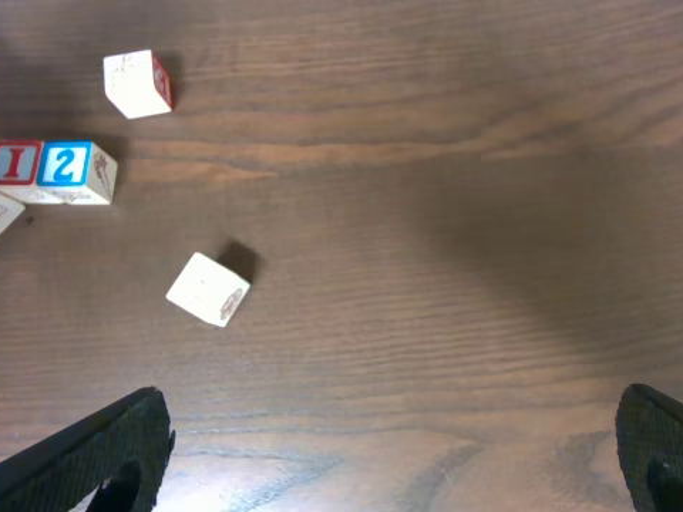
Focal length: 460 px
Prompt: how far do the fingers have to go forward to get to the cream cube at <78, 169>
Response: The cream cube at <78, 169> is 7.8 inches ahead.

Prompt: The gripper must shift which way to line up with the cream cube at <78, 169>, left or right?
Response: It's left for the cream cube at <78, 169>.

